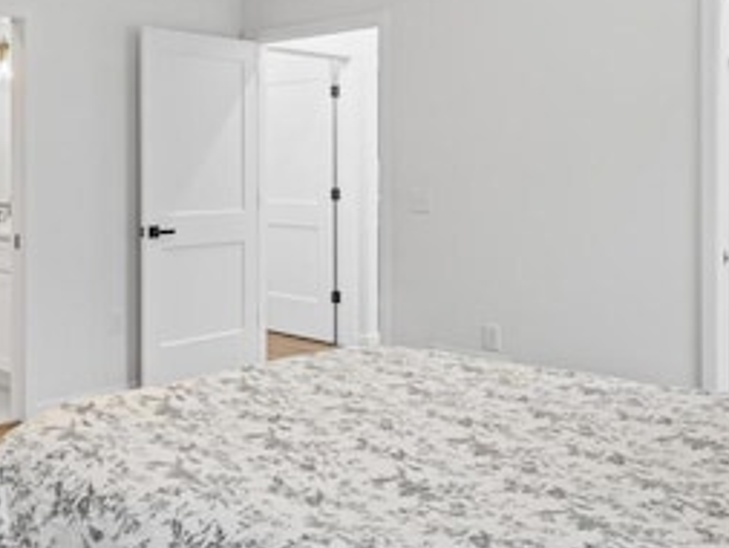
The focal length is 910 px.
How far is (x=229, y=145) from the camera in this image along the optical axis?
496cm

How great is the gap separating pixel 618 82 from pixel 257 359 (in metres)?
2.44

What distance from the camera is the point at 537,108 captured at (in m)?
4.12

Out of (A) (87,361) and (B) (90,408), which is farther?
(A) (87,361)

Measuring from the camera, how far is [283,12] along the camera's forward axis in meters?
4.94

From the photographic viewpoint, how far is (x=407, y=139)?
14.8 feet

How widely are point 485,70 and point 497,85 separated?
90 mm

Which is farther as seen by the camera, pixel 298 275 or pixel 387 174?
pixel 298 275

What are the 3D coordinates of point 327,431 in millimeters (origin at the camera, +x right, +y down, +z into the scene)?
(-85, 306, 1853)

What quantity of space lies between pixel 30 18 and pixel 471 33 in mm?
2059

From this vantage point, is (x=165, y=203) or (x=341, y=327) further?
(x=341, y=327)

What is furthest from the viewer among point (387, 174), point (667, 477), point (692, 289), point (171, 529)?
point (387, 174)

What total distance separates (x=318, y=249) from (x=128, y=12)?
2.34 metres

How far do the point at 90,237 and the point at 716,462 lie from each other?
3.28m

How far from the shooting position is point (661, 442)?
1915 millimetres

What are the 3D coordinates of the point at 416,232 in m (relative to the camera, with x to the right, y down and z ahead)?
(0.22, -0.21, 4.53)

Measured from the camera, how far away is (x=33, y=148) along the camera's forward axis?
405 centimetres

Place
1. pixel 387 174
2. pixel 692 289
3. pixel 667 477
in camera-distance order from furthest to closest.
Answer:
pixel 387 174 > pixel 692 289 > pixel 667 477

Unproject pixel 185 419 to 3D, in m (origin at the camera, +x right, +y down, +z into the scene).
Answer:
(-0.37, 0.29, 1.83)

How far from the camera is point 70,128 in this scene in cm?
422

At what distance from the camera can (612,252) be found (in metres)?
3.99

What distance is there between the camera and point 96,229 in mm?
4403

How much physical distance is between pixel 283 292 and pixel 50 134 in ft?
8.61
